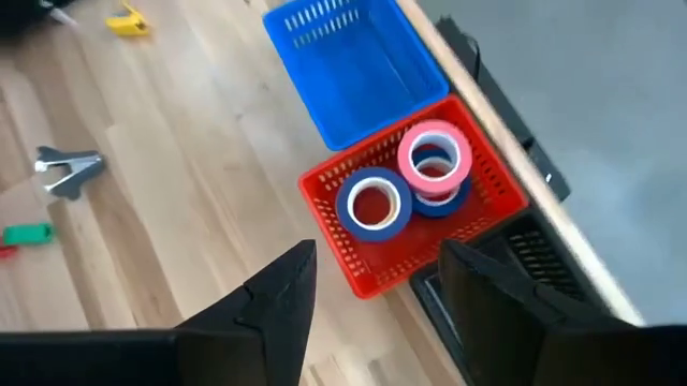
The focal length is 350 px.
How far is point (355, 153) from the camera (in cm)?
29.5
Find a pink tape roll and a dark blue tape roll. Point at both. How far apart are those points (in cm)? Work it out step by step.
Pink tape roll: at (433, 132), depth ≈ 28.9 cm
Dark blue tape roll: at (366, 235), depth ≈ 28.0 cm
Difference across the image ≈ 10.2 cm
Depth difference = 28.9 − 28.0 = 0.9 cm
Distance = √(difference across the image² + depth difference²) = √(10.2² + 0.9²) = 10.2 cm
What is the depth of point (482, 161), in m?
0.295
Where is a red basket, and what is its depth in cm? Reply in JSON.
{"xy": [378, 264], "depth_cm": 32.2}
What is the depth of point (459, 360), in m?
0.257
